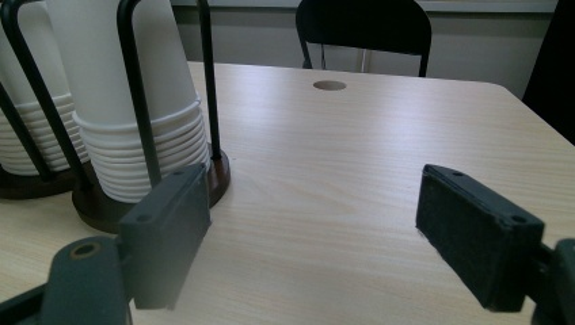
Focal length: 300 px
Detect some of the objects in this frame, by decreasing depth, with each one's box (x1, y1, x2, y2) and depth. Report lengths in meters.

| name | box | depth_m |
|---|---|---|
| black chair | [522, 0, 575, 145] | 1.033 |
| black chair | [296, 0, 433, 77] | 0.842 |
| black wire cup holder | [0, 0, 92, 199] | 0.210 |
| white paper cup stack | [0, 1, 90, 176] | 0.191 |
| black wire cup holder | [72, 0, 231, 233] | 0.181 |
| white paper cup stack | [47, 0, 210, 203] | 0.139 |

